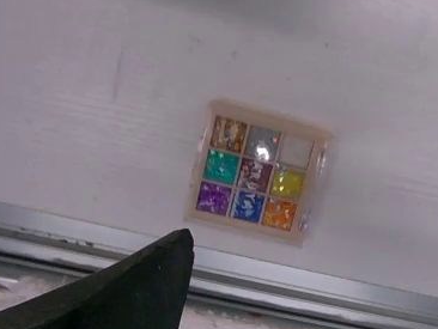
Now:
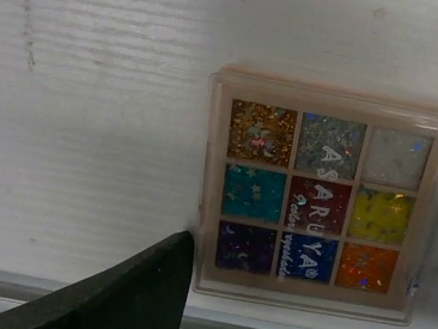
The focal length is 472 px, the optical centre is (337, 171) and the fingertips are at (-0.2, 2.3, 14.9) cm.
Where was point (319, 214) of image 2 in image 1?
[255, 180]
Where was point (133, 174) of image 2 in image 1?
[158, 152]
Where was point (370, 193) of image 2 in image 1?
[282, 169]
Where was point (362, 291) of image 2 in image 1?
[276, 228]
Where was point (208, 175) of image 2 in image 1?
[198, 156]
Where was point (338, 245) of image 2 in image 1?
[264, 199]
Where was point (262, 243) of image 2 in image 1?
[223, 196]
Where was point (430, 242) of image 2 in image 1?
[313, 198]
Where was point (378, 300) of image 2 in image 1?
[285, 234]
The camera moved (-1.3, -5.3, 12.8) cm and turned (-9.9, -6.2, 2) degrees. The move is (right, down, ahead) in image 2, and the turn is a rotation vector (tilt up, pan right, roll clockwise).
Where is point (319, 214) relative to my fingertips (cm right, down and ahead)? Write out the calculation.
In image 1: (255, 180)
Lens distortion: small
Without the rotation = (255, 180) rotated by (9.9, 6.2, -2) degrees = (305, 100)
Shift in y = 100 - 214 = -114 px
Pixels from centre = 100 - 171 = -71 px
Depth = (focal length * move down - pixels from centre * move ahead) / shift = (472 * (-5.3) - (-71) * 12.8) / (-114) = (-2501.6 - (-908.8)) / (-114) = -1592.8 / (-114) = 14.0 cm
Right of the camera = (x - centre x) * depth / focal length = (319 - 337) * 14.0 / 472 = -0.5 cm
Down from the camera = (y - centre y) * depth / focal length = (214 - 171) * 14.0 / 472 = 1.3 cm
Offset = (right, down, depth) - fingertips = (-0.5, 1.3, 14.0) - (-0.2, 2.3, 14.9) = (-0.3, -1.0, -0.9) cm
Between the fingers? maybe
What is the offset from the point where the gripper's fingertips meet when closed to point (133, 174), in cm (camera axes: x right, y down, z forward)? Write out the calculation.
In image 1: (158, 152)
Lens distortion: small
Without the rotation = (158, 152) rotated by (9.9, 6.2, -2) degrees = (209, 76)
Shift in y = 76 - 174 = -98 px
Pixels from centre = 76 - 171 = -95 px
Depth = (focal length * move down - pixels from centre * move ahead) / shift = (472 * (-5.3) - (-95) * 12.8) / (-98) = (-2501.6 - (-1216)) / (-98) = -1285.6 / (-98) = 13.1 cm
Right of the camera = (x - centre x) * depth / focal length = (133 - 337) * 13.1 / 472 = -5.7 cm
Down from the camera = (y - centre y) * depth / focal length = (174 - 171) * 13.1 / 472 = 0.1 cm
Offset = (right, down, depth) - fingertips = (-5.7, 0.1, 13.1) - (-0.2, 2.3, 14.9) = (-5.5, -2.2, -1.8) cm
Between the fingers? no
